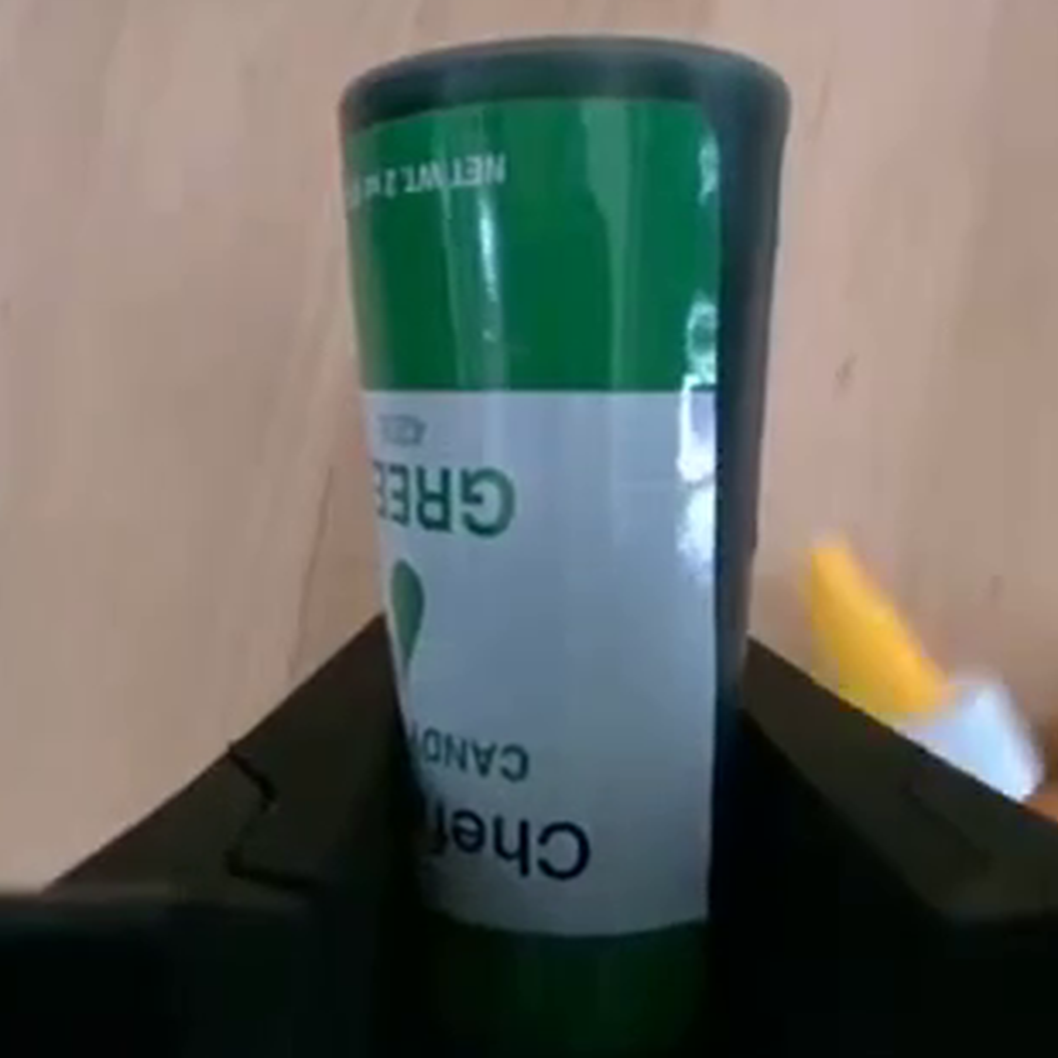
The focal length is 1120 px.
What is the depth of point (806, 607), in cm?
17.3
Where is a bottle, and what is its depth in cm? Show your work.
Location: (559, 515)
Edge pixels: (381, 566), (748, 566)
Apparent size = 748 - 381 = 367 px
Real size ≈ 2.5 cm
Depth = focal length * real size / apparent size = 1120 * 2.5 / 367 = 7.6 cm
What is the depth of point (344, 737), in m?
0.08
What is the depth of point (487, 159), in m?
0.07
